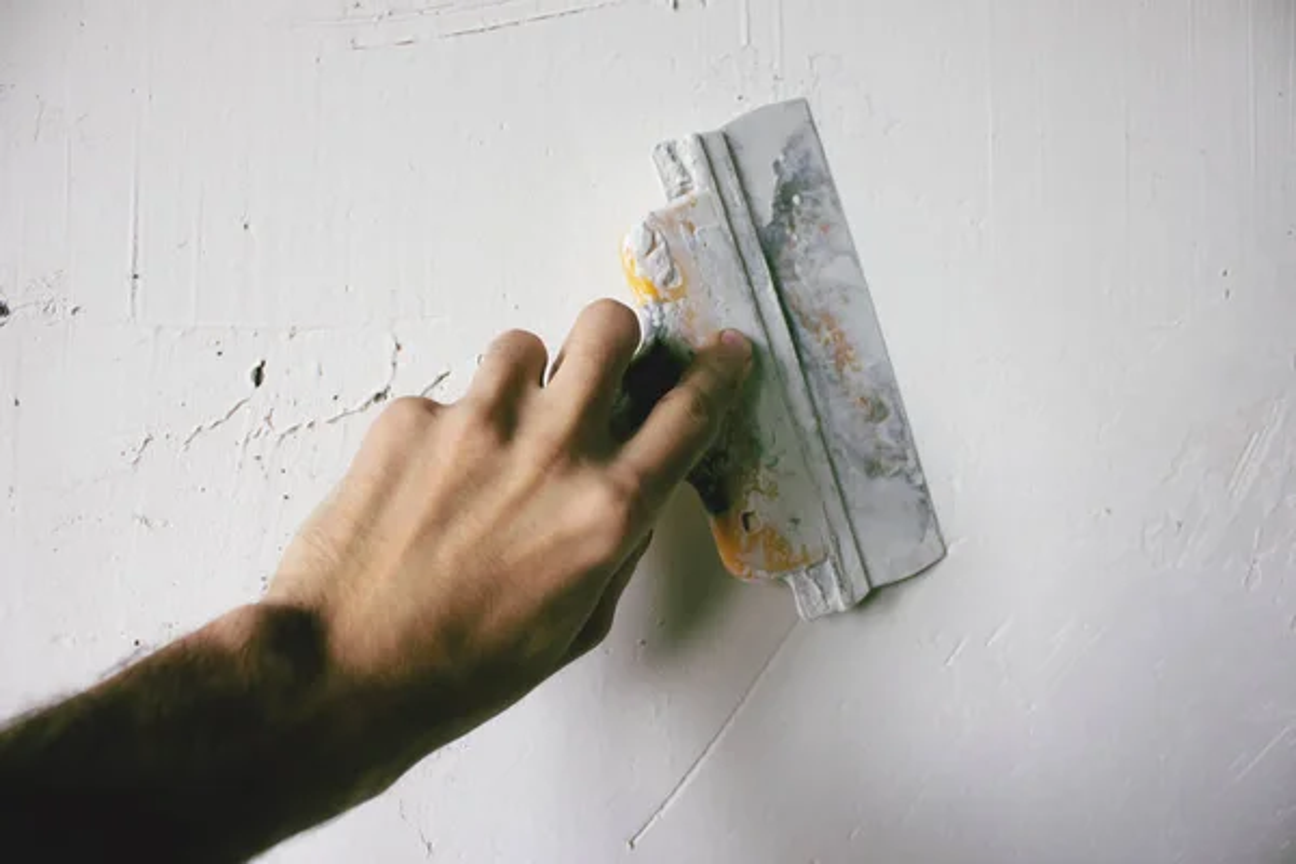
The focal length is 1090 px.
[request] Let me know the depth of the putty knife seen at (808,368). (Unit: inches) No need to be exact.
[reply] 14in.
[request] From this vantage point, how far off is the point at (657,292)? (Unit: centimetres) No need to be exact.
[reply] 34cm.
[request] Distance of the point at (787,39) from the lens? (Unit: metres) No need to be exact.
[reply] 0.36m.
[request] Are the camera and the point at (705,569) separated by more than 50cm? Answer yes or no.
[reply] No.
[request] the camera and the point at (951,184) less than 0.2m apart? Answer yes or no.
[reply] No.
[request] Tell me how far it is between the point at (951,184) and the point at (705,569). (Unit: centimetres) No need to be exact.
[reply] 15cm.
